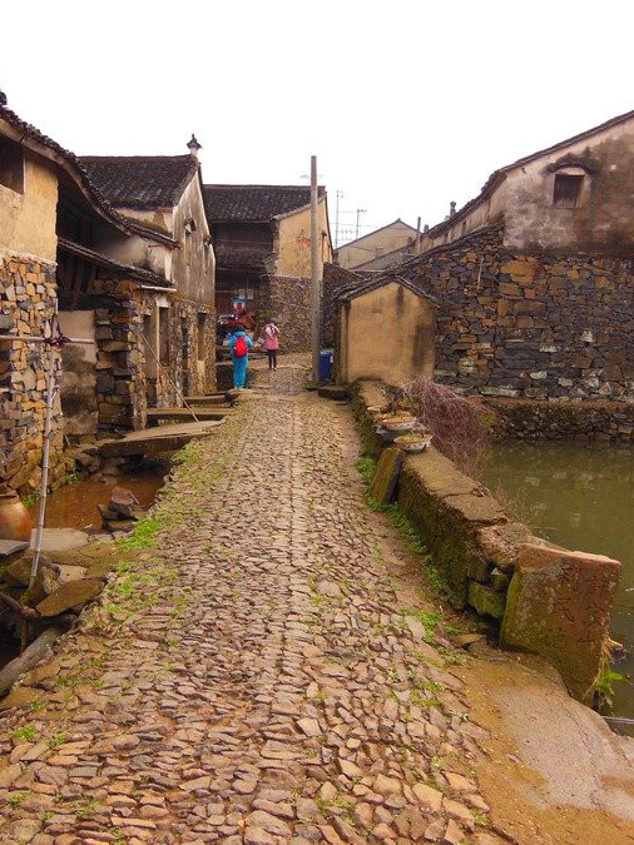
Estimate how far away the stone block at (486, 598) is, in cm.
515.2
